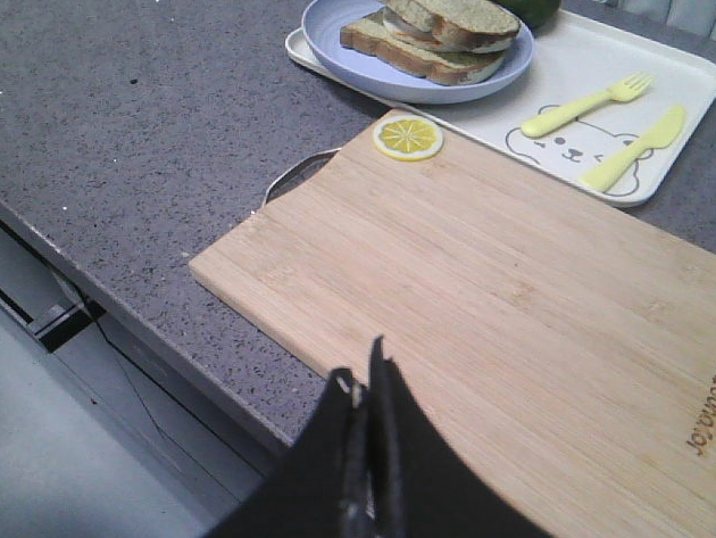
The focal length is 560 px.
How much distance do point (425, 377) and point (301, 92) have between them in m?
0.32

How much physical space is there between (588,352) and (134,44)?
52.0 cm

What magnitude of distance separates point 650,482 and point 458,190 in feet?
0.74

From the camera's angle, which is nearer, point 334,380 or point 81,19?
point 334,380

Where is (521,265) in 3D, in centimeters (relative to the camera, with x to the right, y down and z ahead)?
(11.0, -0.2, 37.9)

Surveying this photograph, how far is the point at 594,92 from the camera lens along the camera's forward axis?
1.765 feet

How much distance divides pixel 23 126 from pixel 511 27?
44.3cm

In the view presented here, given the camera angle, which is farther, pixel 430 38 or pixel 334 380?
pixel 430 38

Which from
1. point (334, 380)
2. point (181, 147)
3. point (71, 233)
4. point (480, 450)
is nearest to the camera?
point (334, 380)

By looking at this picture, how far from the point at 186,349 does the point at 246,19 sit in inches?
16.58

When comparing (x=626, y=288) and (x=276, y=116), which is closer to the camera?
(x=626, y=288)

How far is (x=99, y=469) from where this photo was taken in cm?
113.6

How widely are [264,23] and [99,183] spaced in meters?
0.28

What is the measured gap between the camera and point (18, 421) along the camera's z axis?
3.907ft

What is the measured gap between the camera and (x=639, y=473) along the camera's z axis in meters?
0.29

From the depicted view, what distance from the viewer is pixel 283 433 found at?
31.8 cm

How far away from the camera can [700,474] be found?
0.29m

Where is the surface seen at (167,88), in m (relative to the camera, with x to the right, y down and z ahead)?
(-0.180, -0.171, 0.528)

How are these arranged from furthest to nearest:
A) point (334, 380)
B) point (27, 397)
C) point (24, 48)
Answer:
point (27, 397)
point (24, 48)
point (334, 380)

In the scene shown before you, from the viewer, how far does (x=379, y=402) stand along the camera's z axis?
96 mm

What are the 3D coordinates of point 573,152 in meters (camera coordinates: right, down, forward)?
(0.184, -0.099, 0.478)

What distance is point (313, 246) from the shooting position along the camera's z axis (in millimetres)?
384

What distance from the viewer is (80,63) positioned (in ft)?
1.81
